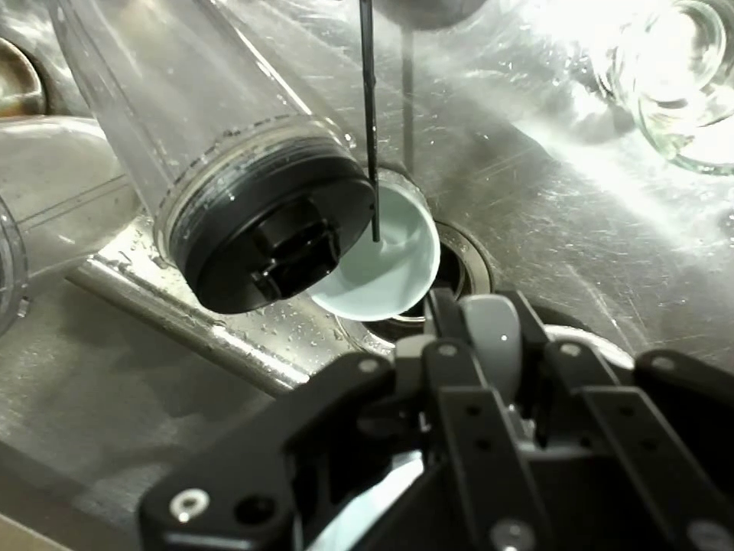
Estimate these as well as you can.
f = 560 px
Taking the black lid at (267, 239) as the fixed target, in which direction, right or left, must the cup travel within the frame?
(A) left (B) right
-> (A)
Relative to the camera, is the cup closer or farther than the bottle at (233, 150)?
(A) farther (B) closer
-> (A)
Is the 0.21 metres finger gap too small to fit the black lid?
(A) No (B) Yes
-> (A)
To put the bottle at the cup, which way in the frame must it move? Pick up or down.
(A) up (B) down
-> (B)
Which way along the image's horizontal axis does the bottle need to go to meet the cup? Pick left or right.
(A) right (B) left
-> (A)
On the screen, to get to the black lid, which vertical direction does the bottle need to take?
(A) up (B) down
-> (B)
